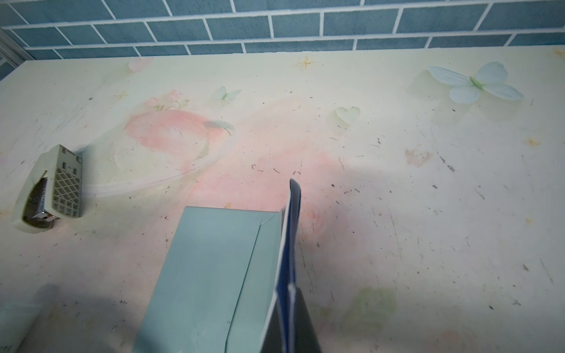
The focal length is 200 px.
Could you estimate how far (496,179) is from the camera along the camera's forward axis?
0.702ft

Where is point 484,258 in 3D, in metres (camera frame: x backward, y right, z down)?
(-0.179, 0.178, 0.062)

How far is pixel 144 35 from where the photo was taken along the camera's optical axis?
415 mm

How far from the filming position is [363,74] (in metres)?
0.32

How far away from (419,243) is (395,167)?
82 millimetres

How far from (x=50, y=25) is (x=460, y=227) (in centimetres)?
79.3

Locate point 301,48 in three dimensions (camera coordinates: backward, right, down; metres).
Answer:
(-0.388, 0.028, -0.250)

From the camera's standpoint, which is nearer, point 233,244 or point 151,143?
point 233,244

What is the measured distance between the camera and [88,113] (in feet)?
1.11

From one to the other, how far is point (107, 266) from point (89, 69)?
0.43 metres

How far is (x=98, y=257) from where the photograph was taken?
214 mm

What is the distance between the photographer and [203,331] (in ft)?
0.56

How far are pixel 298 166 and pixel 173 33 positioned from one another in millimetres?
394

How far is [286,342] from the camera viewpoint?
0.210 ft

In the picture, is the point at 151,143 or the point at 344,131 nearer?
the point at 344,131

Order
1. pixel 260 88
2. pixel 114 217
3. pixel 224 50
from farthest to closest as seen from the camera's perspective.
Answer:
1. pixel 224 50
2. pixel 260 88
3. pixel 114 217

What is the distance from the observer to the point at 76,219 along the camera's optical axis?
23.9 centimetres
